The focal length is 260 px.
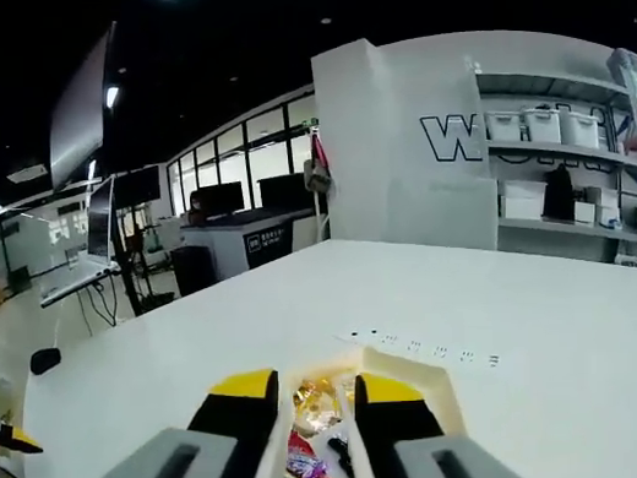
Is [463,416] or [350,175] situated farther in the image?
[350,175]

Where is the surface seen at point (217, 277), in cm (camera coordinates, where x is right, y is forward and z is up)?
(-101.2, 242.3, -37.8)

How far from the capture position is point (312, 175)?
8.103 feet

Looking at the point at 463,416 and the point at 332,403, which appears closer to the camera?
the point at 463,416

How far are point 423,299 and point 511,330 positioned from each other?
0.662 feet

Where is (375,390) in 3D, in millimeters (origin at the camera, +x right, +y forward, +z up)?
(26, 100, -68)

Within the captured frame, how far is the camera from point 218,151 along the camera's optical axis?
4.474 meters

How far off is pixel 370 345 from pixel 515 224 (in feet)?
5.418

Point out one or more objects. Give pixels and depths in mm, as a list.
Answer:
- tray (426, 379): 249 mm

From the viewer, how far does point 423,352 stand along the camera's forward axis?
0.327 m

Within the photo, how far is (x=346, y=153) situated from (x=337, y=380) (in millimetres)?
2398

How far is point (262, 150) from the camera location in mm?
3818

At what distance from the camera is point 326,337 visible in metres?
0.405

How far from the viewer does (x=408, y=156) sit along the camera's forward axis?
2.268 metres

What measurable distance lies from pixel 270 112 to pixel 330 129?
1631 mm

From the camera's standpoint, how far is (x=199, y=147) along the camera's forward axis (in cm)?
475.5

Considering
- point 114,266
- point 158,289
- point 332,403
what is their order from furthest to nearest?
point 158,289, point 114,266, point 332,403

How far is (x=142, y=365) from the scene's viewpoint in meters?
0.325
